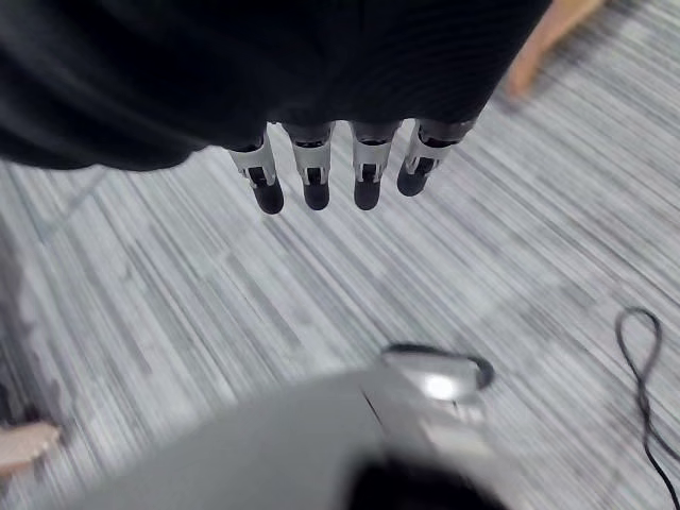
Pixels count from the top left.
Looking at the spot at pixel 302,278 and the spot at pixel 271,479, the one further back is the spot at pixel 302,278.
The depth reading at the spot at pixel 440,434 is 21.4 cm.
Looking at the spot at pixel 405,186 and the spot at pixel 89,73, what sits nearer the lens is the spot at pixel 89,73.
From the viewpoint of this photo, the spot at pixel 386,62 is 6.3 cm away.
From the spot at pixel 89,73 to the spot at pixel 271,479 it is 22.1 cm.
